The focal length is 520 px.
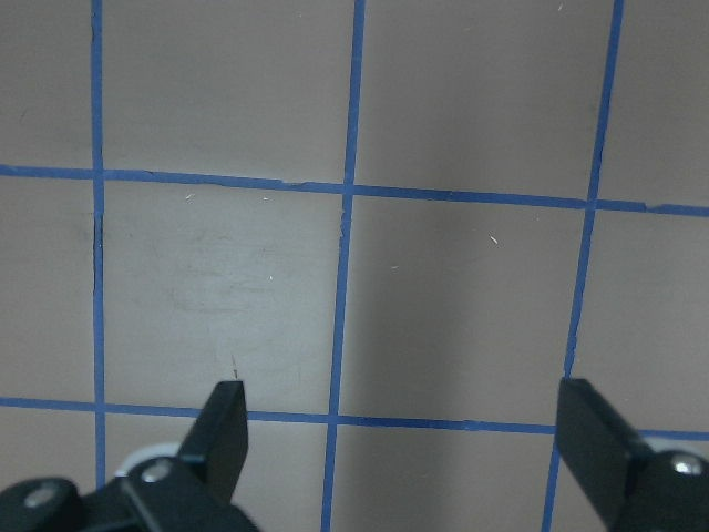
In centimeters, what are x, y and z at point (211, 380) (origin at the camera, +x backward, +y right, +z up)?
(-52.9, -15.6, -11.9)

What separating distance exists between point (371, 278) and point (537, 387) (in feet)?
0.682

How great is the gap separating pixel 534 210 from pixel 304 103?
0.245 m

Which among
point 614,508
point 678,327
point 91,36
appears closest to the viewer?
point 614,508

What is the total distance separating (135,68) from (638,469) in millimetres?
511

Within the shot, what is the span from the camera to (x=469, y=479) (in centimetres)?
55.3

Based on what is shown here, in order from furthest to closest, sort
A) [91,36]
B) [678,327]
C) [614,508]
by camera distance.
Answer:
1. [678,327]
2. [91,36]
3. [614,508]

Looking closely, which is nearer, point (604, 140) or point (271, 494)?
point (604, 140)

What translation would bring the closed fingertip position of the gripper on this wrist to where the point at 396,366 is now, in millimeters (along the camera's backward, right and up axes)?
(-371, 22, -66)

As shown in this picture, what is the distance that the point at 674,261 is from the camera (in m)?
0.520

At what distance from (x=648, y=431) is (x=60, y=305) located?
0.620 metres

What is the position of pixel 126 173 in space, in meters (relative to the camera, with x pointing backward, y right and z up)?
(-0.494, -0.226, 0.087)

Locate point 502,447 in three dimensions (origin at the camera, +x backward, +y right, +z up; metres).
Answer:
(-0.547, 0.147, -0.193)

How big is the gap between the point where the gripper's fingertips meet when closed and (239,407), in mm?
50

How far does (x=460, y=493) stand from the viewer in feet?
1.821

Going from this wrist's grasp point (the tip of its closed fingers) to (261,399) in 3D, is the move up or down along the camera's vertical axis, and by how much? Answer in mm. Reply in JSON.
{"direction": "down", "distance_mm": 101}

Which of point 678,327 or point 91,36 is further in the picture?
point 678,327

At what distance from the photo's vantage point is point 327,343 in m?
0.525

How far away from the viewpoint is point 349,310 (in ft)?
1.706

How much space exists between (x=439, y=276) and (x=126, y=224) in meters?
0.309

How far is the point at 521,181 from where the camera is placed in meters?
0.503

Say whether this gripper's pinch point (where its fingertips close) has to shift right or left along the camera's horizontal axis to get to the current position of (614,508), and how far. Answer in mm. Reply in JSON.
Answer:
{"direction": "right", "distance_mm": 37}

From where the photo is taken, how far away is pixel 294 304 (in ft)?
1.699

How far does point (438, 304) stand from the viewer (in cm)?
52.1

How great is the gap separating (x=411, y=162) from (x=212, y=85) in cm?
20.0

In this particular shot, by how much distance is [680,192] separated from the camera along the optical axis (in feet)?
1.670

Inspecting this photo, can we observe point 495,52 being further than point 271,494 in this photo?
No
